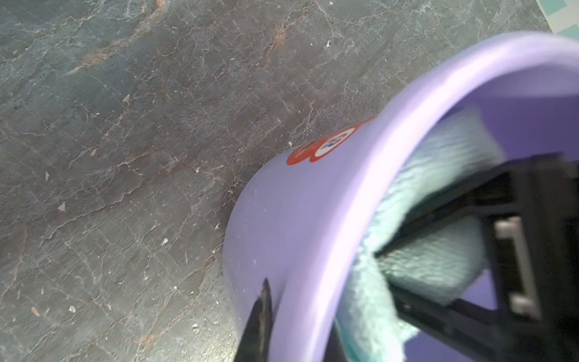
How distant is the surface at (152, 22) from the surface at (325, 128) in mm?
185
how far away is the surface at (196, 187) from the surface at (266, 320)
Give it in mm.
203
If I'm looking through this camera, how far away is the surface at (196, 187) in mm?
266
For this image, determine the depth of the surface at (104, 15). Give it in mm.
252
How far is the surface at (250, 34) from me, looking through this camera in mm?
295
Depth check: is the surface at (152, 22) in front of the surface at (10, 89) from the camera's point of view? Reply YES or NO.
NO
